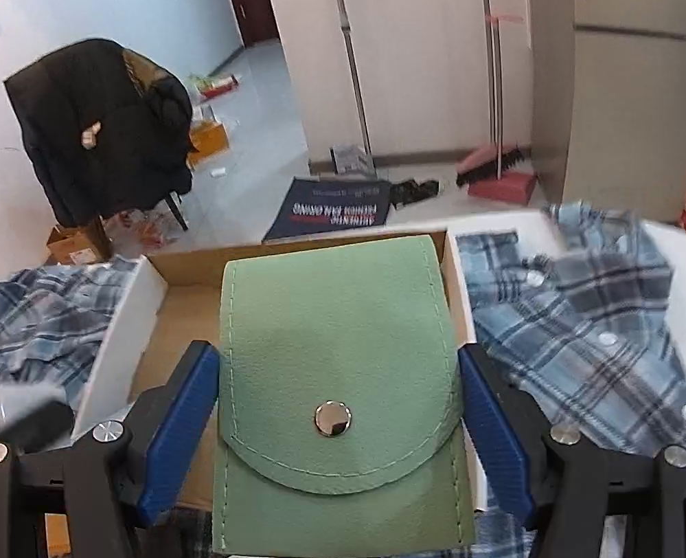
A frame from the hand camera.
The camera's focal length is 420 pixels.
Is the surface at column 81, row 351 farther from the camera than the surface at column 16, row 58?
no

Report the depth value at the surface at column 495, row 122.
1.32m from the camera.

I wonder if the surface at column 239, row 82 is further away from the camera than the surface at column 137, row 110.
yes

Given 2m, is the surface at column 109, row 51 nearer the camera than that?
yes

